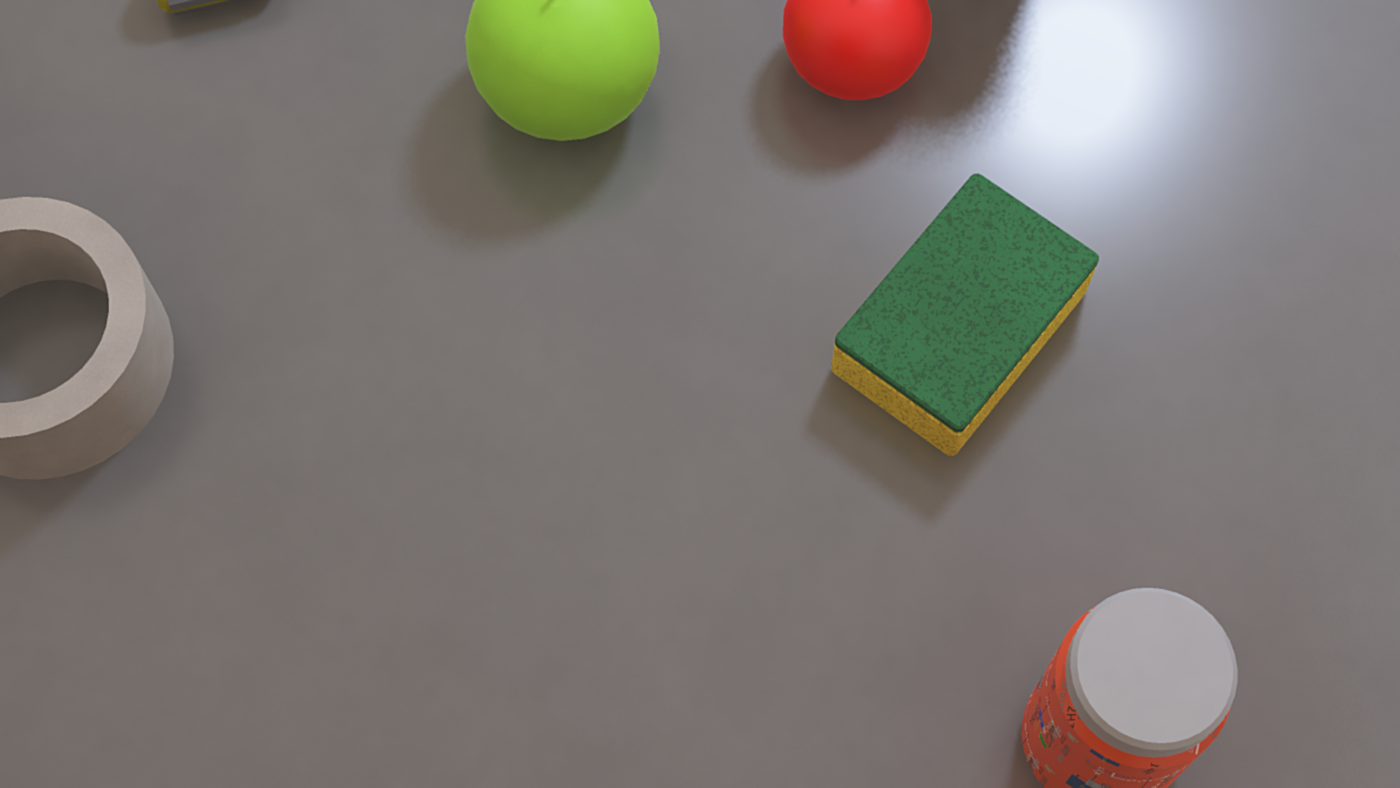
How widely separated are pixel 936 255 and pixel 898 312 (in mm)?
30

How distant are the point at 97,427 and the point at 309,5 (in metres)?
0.226

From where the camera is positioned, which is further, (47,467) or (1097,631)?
(47,467)

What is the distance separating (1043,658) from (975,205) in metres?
0.188

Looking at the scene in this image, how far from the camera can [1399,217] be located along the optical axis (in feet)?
2.978

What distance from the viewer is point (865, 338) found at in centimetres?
85.0

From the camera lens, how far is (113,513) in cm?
85.8

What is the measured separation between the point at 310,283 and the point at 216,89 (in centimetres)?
10.6

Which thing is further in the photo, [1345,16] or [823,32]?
[1345,16]

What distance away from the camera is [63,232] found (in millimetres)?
853

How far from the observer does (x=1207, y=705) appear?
715 millimetres

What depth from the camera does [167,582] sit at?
0.847 m

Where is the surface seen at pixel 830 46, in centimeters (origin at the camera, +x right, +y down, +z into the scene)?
(5.5, -14.6, 88.4)

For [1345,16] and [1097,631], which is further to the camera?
[1345,16]

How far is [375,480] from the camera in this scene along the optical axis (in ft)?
2.833

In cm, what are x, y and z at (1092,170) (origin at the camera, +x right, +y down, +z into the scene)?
(17.1, -9.7, 91.7)

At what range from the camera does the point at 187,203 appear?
0.912 meters
